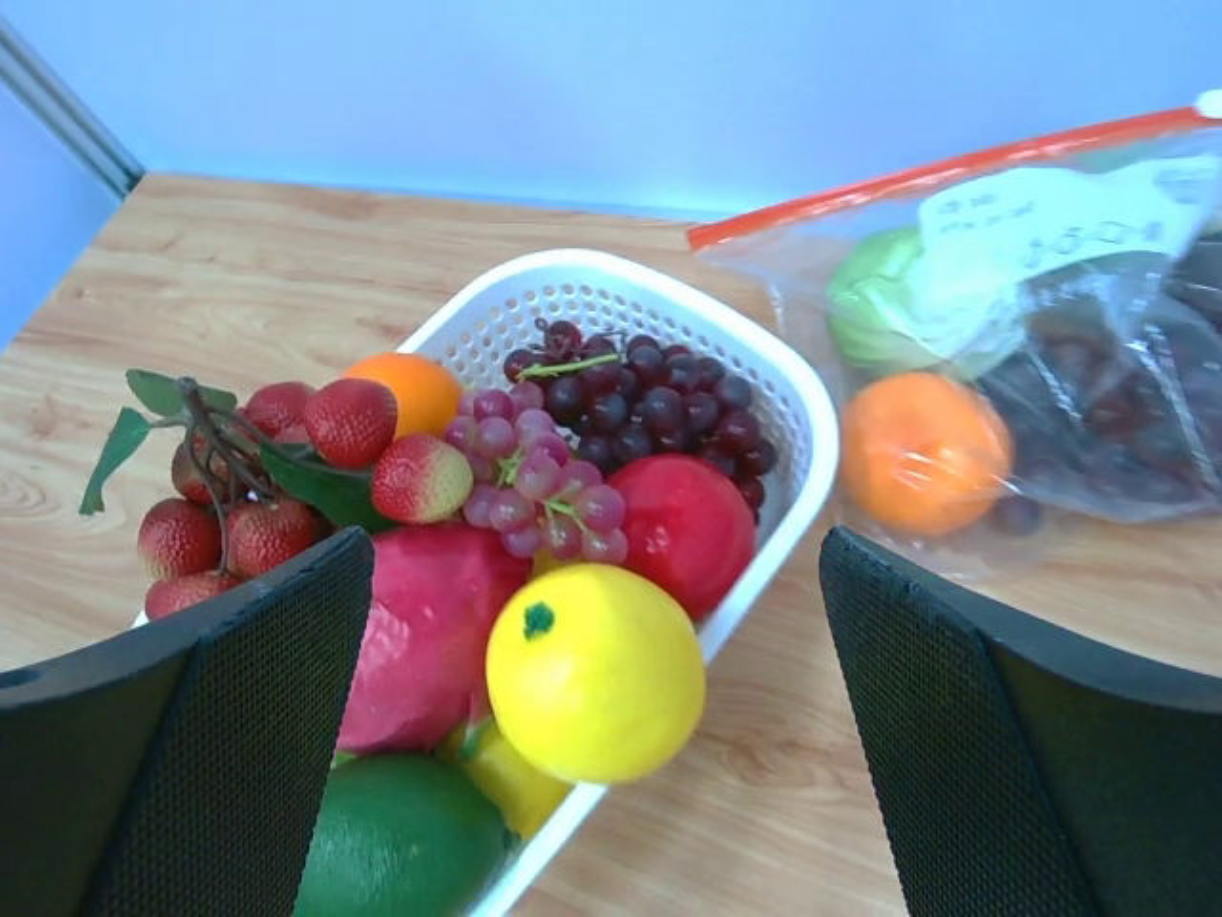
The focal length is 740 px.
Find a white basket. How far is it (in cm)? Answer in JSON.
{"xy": [600, 291], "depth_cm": 42.1}
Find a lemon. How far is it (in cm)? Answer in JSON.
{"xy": [596, 667], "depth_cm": 24.2}
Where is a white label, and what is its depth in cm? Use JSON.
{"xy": [995, 230], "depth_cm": 34.3}
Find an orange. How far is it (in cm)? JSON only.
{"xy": [927, 459], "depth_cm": 34.3}
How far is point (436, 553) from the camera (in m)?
0.289
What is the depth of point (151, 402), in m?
0.309
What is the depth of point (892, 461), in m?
0.354
